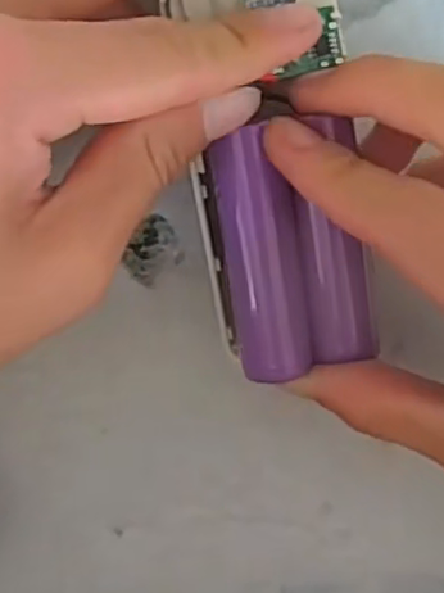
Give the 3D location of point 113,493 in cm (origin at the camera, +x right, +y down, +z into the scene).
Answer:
(-3.0, 5.4, 23.0)

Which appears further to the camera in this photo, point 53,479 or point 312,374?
point 53,479

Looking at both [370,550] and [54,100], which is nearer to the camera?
[54,100]

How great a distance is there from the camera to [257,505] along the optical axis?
0.768 ft

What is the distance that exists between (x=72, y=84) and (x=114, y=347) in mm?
105

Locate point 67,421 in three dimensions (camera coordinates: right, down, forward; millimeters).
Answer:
(-43, 34, 226)

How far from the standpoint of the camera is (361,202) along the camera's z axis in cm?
16.6

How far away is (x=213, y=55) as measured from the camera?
0.507 ft

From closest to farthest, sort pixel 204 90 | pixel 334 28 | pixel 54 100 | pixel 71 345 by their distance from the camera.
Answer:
1. pixel 54 100
2. pixel 204 90
3. pixel 334 28
4. pixel 71 345

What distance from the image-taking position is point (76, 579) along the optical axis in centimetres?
23.5

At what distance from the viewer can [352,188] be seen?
0.168m

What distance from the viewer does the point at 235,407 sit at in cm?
23.3

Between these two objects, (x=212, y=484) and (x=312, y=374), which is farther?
(x=212, y=484)

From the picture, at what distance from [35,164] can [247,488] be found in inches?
5.03

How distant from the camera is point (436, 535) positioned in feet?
0.790

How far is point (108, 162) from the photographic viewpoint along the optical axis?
0.157m

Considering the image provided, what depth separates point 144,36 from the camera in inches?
5.82

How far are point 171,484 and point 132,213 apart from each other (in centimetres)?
9.9

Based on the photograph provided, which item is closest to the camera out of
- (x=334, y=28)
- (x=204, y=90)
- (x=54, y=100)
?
(x=54, y=100)

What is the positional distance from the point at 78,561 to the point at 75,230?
12.0cm

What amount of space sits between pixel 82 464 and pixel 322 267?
0.286 ft

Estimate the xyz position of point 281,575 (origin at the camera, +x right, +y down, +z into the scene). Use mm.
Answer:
(17, 78, 237)
